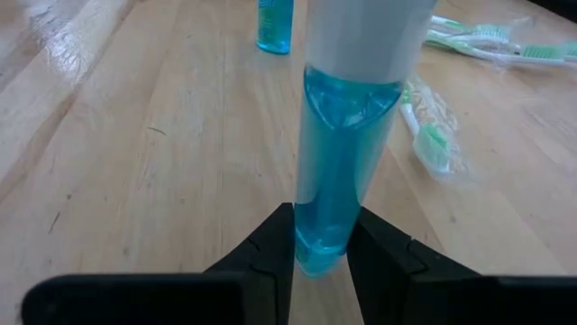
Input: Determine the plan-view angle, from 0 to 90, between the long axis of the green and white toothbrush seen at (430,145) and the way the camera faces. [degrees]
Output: 4
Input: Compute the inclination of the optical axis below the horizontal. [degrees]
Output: 46
